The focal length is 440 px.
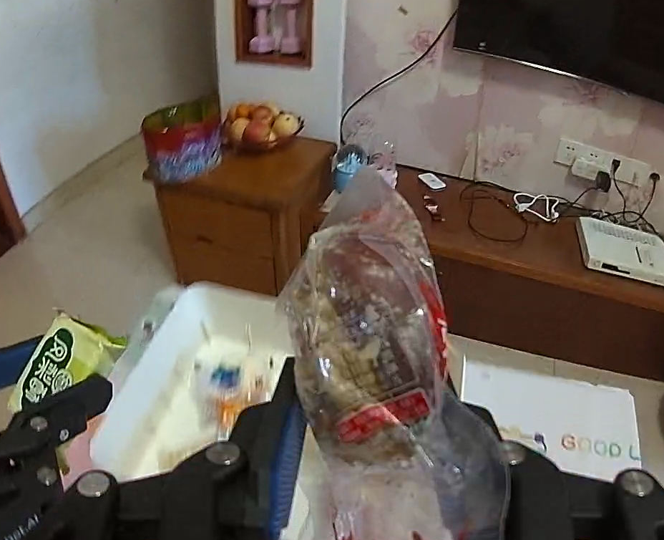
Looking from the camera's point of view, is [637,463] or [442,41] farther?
[442,41]

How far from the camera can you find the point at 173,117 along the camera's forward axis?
49.32 inches

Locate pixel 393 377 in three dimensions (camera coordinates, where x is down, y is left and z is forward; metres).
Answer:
(0.026, -0.015, 0.102)

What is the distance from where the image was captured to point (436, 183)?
1.426 metres

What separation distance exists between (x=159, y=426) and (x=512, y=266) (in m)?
0.999

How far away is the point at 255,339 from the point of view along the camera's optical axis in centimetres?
52.3

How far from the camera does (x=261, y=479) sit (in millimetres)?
83

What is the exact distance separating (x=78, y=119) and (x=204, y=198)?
1373 millimetres

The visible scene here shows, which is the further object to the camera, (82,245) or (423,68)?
(82,245)

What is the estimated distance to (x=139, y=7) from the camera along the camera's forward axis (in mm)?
2030

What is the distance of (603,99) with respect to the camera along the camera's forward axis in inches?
43.13

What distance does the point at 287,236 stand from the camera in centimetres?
124.8

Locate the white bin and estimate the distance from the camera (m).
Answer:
(147, 407), 0.418 m

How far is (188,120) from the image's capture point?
4.169 ft

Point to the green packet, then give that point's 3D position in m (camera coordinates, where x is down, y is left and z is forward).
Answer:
(64, 359), at (0.040, 0.120, 0.166)

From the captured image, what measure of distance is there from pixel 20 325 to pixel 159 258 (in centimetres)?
66.1

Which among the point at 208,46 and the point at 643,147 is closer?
the point at 643,147

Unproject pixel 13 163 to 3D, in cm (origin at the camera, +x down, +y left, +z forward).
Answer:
(-49.2, 155.2, 166.5)

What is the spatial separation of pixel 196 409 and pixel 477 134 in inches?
49.02
